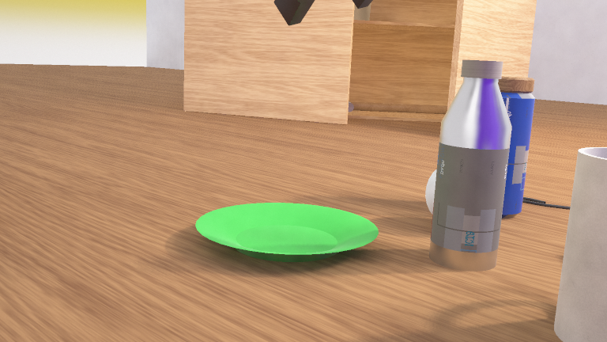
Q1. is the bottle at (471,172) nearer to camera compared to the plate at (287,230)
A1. Yep.

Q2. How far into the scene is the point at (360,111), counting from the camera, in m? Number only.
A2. 1.737

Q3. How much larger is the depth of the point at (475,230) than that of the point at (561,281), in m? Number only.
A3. 0.099

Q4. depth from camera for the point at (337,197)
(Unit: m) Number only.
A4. 0.687

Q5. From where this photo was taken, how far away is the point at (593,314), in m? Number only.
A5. 0.331

